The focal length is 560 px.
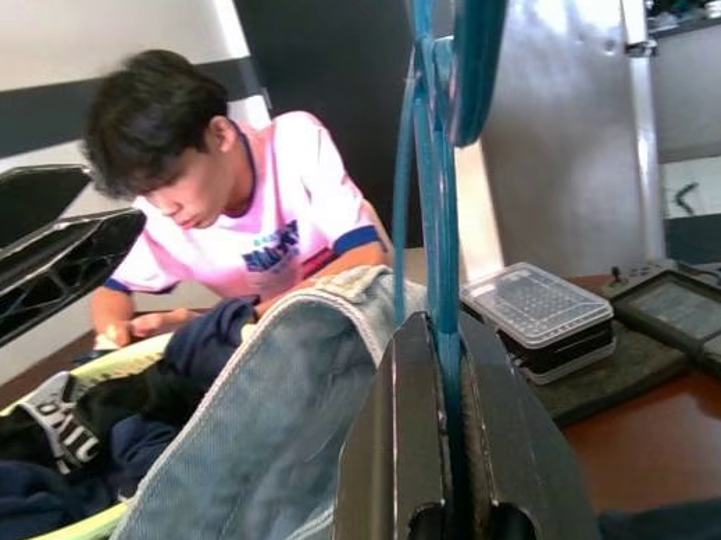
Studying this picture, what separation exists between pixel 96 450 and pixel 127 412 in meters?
0.040

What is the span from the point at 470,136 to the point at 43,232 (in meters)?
0.175

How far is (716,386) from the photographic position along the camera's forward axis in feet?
1.379

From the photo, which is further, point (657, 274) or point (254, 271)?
point (254, 271)

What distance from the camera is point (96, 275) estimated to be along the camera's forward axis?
0.209m

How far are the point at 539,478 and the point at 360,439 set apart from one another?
2.3 cm

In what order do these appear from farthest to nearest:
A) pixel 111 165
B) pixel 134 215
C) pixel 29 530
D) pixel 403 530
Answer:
pixel 111 165
pixel 29 530
pixel 134 215
pixel 403 530

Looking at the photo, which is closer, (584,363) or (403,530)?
(403,530)

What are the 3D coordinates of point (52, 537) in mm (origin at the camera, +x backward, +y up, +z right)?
(-335, -153, -175)

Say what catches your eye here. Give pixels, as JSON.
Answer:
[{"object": "polished wooden table", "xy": [699, 451]}]

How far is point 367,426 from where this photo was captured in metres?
0.076

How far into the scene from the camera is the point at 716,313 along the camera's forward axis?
470mm

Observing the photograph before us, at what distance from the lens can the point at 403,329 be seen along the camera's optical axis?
9.2cm

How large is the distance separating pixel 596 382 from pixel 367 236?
489mm

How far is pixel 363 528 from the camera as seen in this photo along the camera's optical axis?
0.064 m

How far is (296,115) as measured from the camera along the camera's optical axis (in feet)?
3.075

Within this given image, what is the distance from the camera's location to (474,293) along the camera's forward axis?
55.6 cm

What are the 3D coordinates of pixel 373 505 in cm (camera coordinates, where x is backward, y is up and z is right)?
(-6.5, -2.7, 0.1)
